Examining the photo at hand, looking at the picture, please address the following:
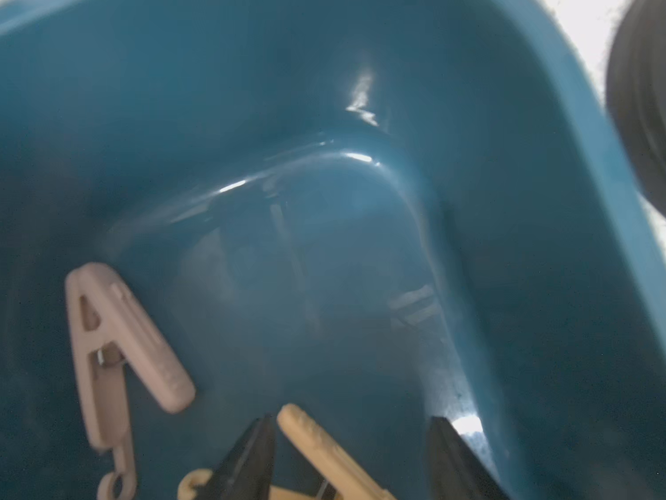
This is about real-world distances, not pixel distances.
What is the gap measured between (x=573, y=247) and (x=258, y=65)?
80 mm

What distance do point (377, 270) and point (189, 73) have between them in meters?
0.077

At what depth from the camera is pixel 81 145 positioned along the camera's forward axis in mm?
85

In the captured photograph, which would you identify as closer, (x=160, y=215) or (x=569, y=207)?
(x=569, y=207)

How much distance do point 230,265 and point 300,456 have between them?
0.230ft

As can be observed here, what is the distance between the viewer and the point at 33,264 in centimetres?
10.4

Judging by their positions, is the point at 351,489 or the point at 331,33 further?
the point at 351,489

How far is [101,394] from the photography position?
0.106m

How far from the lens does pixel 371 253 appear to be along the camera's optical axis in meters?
0.109

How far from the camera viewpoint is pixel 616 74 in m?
0.104

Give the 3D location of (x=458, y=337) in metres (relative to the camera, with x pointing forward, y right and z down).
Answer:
(0.102, 0.044, 0.029)

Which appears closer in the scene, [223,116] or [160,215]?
[223,116]

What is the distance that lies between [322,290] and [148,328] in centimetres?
6.3

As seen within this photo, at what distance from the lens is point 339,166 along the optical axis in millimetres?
113

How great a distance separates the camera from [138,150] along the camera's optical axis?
0.304 ft

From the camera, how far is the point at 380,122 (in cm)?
9.9

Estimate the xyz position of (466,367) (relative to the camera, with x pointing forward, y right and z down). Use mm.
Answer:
(101, 47, 38)
